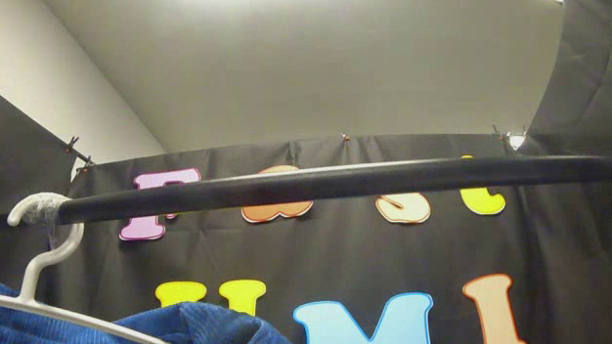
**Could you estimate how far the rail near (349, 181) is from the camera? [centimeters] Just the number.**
15.4

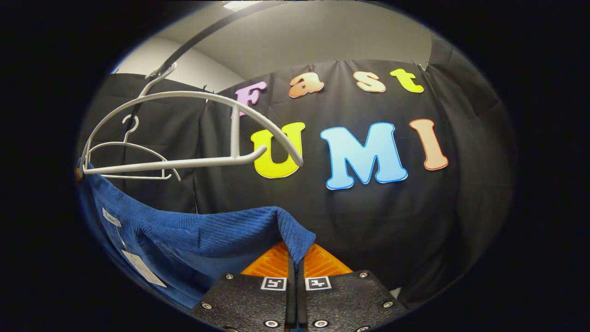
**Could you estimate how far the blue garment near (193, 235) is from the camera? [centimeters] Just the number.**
12.2

